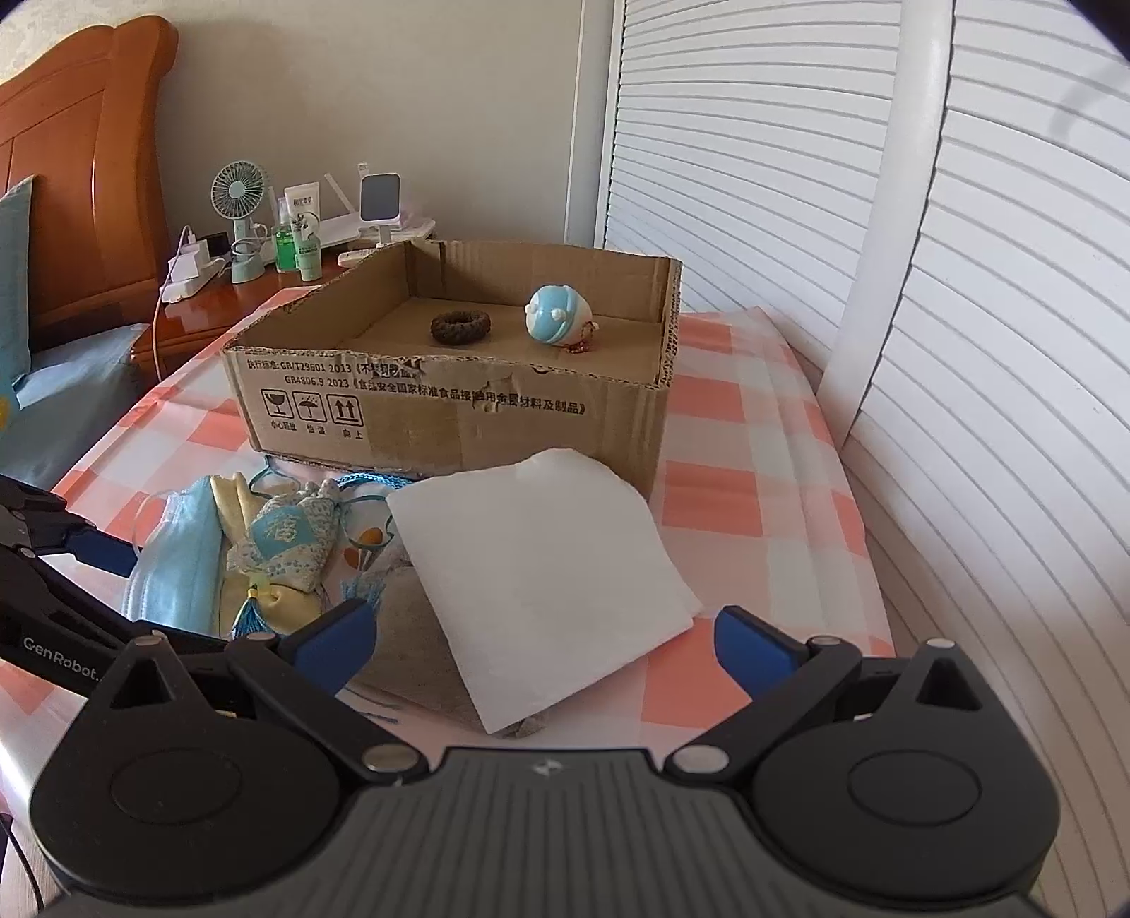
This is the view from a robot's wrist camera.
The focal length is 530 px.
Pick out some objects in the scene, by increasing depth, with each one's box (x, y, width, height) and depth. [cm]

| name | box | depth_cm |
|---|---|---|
| gray cloth | [355, 540, 187, 197] | 19.0 |
| white cloth | [388, 449, 312, 284] | 19.9 |
| light blue cloth | [121, 477, 101, 158] | 20.4 |
| cardboard box | [224, 242, 456, 254] | 25.1 |
| blue and white ball | [525, 285, 68, 62] | 36.4 |
| brown ring | [431, 311, 60, 35] | 38.6 |
| green desk fan | [211, 160, 57, 124] | 65.5 |
| white power strip | [161, 257, 66, 47] | 67.4 |
| green bottle | [274, 198, 24, 75] | 73.4 |

